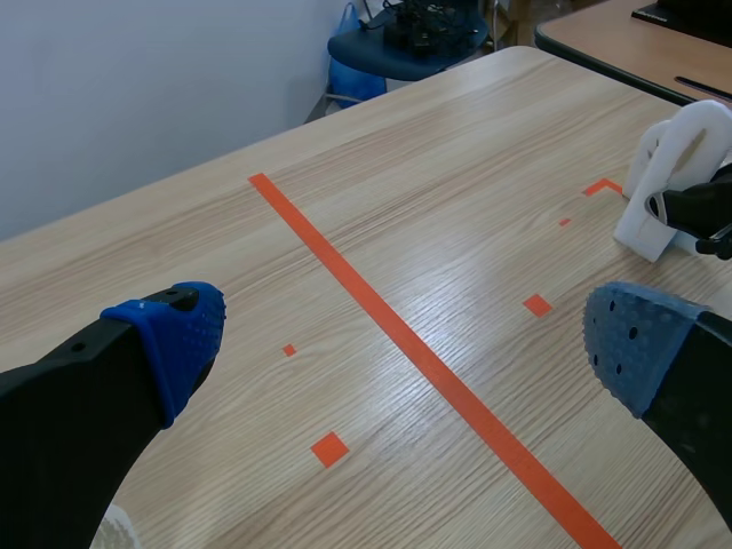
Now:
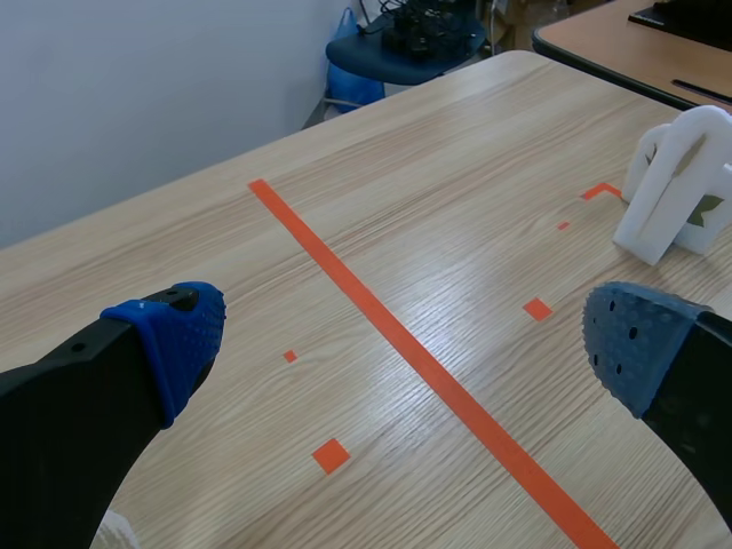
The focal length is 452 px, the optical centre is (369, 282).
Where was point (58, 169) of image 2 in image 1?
[59, 163]
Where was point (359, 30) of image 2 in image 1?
[361, 25]
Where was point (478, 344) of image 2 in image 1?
[478, 339]
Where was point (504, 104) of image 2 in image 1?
[506, 100]
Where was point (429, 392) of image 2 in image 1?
[428, 387]
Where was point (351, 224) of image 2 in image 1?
[352, 219]
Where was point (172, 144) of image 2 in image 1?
[172, 139]
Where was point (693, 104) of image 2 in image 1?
[694, 100]
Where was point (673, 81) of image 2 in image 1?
[676, 78]
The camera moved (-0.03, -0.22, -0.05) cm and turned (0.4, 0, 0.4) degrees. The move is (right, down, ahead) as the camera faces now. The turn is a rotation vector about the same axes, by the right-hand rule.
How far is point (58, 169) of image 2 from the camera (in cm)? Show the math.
Match in image 1: (59, 163)
Lens distortion: small
With the camera's turn undone = (59, 163) rotated by (-0.4, 0, -0.4) degrees = (59, 169)
Disparity in x = 59 − 58 = 1 px, too small to triangulate
Estimated depth ≈ 86.5 cm
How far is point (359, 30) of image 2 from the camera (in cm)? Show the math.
Match in image 1: (361, 25)
Lens distortion: small
With the camera's turn undone = (361, 25) rotated by (-0.4, 0, -0.4) degrees = (359, 29)
Disparity in y = 29 − 30 = -1 px, too small to triangulate
Estimated depth ≈ 159.3 cm
